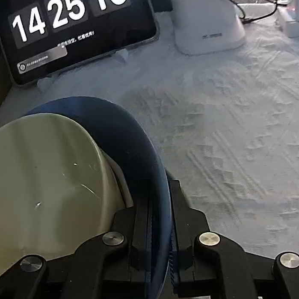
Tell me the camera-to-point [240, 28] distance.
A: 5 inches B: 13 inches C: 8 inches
B

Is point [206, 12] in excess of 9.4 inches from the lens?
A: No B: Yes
B

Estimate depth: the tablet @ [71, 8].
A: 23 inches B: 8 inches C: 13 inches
C

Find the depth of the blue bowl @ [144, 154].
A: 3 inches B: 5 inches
B

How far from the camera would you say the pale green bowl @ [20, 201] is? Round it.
7 inches

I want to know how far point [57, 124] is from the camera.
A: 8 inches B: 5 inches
B

